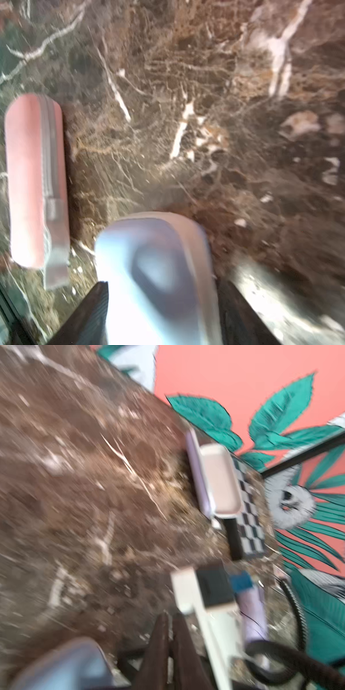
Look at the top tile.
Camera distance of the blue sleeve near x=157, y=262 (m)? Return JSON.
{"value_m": 0.100}

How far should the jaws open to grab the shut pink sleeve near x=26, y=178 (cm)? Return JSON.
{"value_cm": 6.7}

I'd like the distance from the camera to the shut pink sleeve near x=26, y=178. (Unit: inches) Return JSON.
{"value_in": 7.7}

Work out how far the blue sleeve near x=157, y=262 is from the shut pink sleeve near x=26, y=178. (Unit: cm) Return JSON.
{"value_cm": 17.1}

